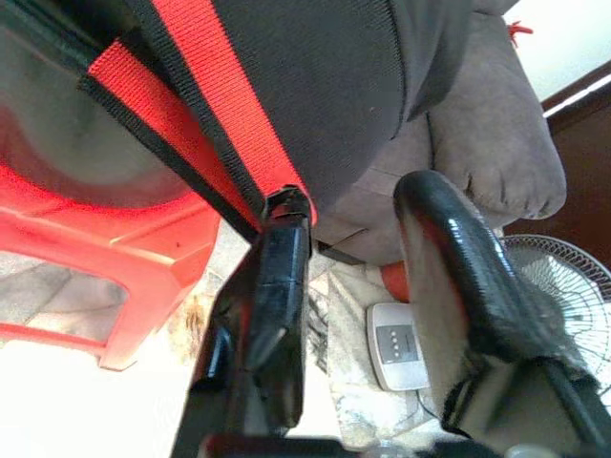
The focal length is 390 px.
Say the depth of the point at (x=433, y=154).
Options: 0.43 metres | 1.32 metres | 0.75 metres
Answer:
0.75 metres
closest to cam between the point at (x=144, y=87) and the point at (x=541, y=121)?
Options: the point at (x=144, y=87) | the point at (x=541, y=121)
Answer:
the point at (x=144, y=87)
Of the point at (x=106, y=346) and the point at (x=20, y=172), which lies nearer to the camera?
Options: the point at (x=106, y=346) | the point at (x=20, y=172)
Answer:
the point at (x=20, y=172)
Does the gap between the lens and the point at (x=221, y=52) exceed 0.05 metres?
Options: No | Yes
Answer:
Yes
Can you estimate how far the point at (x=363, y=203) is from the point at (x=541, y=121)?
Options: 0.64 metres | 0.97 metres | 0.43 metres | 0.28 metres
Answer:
0.43 metres
